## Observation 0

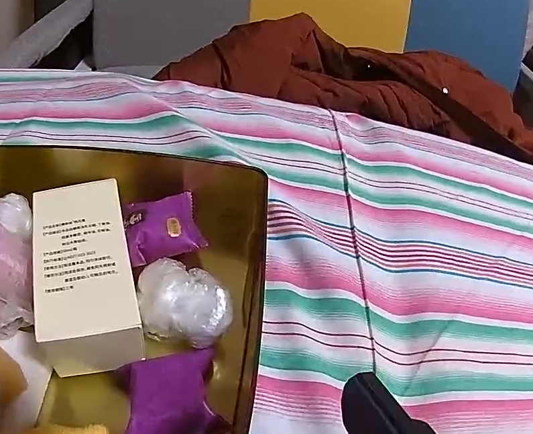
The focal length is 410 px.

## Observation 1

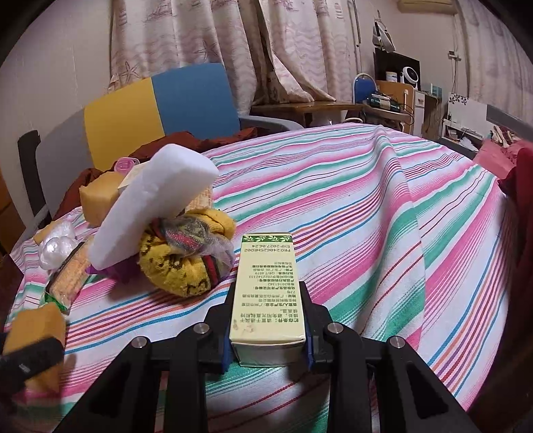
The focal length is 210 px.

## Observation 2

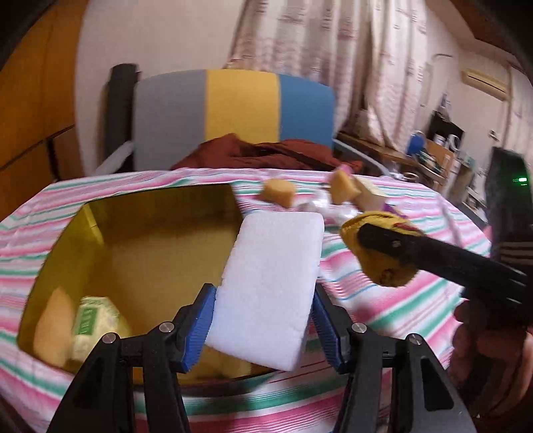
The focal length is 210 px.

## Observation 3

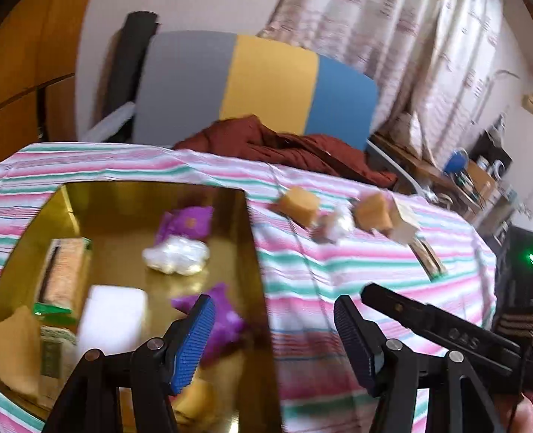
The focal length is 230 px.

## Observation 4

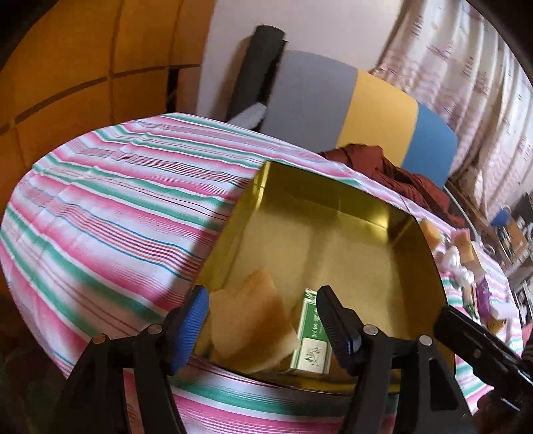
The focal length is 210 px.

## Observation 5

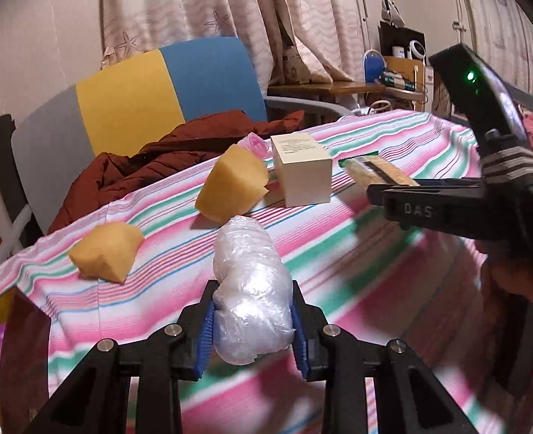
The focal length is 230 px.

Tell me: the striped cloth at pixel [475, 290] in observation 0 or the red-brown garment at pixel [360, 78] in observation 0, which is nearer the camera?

the striped cloth

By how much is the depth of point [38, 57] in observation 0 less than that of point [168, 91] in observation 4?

5.8 inches

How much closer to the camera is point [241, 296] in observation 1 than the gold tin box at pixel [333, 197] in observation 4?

8.7 inches

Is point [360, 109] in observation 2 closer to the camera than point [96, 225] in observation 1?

no

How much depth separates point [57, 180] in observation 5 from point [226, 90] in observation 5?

9.9 inches

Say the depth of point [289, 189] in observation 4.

12.5 inches

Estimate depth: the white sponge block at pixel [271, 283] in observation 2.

4.6 inches

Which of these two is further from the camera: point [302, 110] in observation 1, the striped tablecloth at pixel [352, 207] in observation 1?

point [302, 110] in observation 1

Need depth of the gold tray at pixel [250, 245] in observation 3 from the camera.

9.1 inches

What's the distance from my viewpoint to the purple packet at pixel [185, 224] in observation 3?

9.5 inches

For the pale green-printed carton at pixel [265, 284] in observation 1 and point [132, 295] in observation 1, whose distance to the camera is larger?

point [132, 295] in observation 1

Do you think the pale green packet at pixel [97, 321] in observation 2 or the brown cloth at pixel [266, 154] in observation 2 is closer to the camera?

the pale green packet

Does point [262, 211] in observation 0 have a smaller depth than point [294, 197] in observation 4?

yes

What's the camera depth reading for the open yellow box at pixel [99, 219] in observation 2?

11.1 inches

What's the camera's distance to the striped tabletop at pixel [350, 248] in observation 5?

7.1 inches

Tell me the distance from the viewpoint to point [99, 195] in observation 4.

9.5 inches

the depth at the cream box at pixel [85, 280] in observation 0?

7.1 inches

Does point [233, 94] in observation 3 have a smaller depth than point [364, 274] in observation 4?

no

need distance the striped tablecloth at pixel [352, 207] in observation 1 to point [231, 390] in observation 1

7.5 inches

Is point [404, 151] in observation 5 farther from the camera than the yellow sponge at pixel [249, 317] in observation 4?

yes

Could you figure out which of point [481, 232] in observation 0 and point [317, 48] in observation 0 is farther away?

point [317, 48] in observation 0

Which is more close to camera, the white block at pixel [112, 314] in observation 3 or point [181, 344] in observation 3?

point [181, 344] in observation 3

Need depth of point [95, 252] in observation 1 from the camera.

3.9 inches

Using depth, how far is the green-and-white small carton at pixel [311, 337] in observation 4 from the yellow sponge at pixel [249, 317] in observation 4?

2.0 inches

